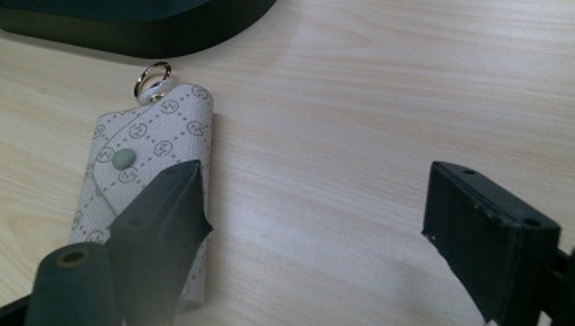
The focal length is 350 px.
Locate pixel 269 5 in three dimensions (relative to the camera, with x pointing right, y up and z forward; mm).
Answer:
(-12, 106, 232)

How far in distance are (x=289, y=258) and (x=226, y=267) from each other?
0.092ft

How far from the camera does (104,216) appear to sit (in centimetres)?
14.4

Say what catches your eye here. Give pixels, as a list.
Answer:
- patterned key pouch (150, 178)

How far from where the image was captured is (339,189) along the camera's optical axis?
0.521 feet

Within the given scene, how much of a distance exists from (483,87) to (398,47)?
0.050 meters

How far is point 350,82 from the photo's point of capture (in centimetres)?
18.9

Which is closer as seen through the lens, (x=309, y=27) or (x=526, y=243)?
(x=526, y=243)

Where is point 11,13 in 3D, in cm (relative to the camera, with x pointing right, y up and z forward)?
(-20.5, 11.1, 25.4)

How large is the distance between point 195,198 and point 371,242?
81 millimetres

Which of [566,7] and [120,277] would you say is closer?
[120,277]

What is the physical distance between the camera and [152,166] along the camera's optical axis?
151 millimetres

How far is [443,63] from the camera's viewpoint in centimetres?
18.3

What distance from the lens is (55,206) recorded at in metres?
0.182

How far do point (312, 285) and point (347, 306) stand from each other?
0.61 inches

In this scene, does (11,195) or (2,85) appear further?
(2,85)

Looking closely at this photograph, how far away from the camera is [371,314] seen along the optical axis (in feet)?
0.427

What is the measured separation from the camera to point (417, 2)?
0.691 feet
